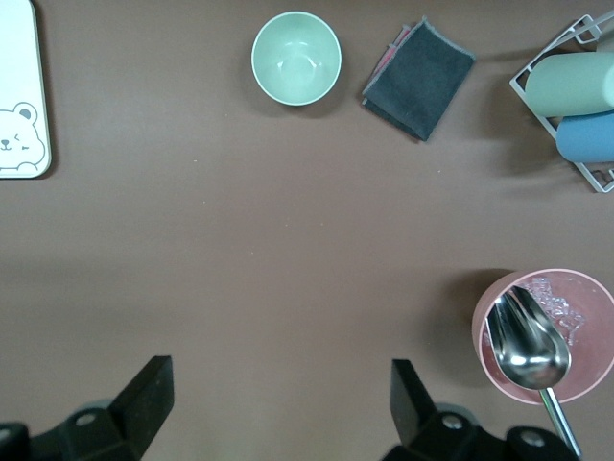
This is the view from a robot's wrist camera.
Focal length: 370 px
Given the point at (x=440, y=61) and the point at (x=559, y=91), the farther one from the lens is the point at (x=440, y=61).
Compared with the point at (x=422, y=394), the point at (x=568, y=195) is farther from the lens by 44.4 centimetres.
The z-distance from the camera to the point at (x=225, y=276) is 58.3 centimetres.
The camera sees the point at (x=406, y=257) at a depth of 57.8 centimetres.
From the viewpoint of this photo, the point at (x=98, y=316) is 59.2 centimetres away.
